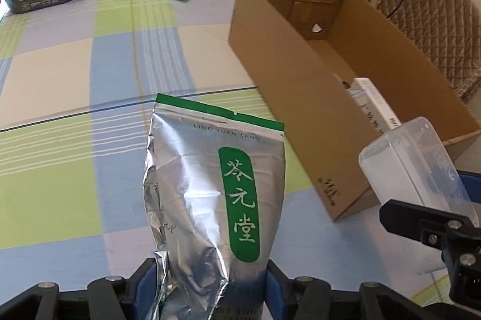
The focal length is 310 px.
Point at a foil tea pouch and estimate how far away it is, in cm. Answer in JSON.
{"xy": [215, 163], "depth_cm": 14.6}
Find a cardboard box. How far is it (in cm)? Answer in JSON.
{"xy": [295, 33], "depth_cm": 29.2}
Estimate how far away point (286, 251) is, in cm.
31.1
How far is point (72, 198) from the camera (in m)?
0.311
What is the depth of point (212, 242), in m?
0.124
